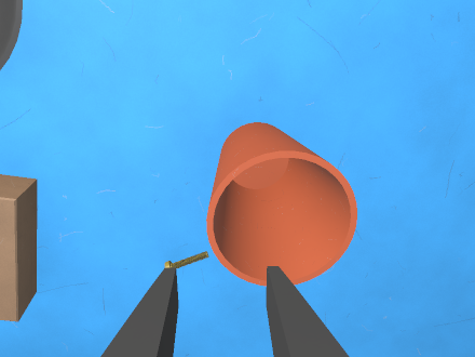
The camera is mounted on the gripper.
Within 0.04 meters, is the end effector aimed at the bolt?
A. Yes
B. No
B
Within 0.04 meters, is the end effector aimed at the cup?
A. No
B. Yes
A
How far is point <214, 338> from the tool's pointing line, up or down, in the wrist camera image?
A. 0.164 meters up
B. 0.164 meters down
B
